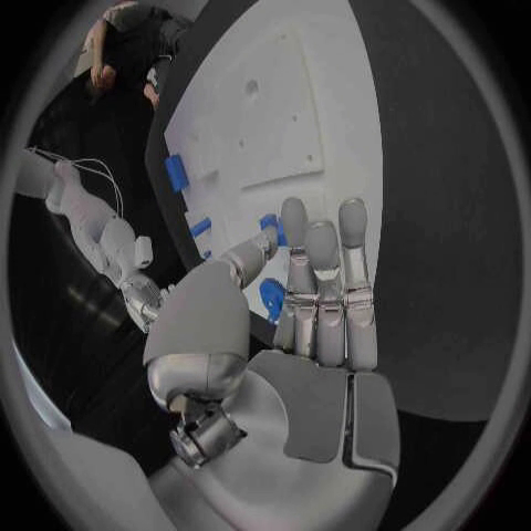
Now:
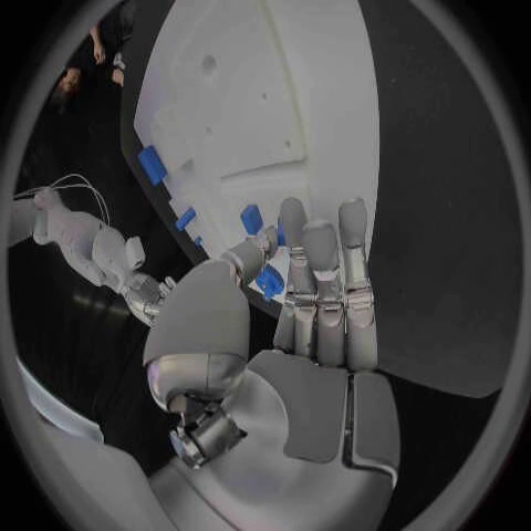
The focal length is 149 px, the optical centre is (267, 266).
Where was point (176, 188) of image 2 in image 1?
[194, 199]
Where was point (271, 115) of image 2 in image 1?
[297, 133]
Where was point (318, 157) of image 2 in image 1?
[333, 172]
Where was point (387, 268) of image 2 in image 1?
[393, 280]
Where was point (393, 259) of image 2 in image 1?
[398, 269]
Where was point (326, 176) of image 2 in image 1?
[339, 189]
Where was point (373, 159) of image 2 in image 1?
[378, 173]
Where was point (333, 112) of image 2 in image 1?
[347, 134]
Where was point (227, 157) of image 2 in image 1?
[253, 167]
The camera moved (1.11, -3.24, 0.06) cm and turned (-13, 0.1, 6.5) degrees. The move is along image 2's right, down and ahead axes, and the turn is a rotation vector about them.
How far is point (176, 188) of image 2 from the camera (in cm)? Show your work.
Match in image 1: (194, 199)
Lens distortion: too large to triangulate
Estimated depth ≈ 25.8 cm
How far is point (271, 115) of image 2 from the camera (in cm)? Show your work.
Match in image 1: (297, 133)
Lens distortion: too large to triangulate
Estimated depth ≈ 8.3 cm
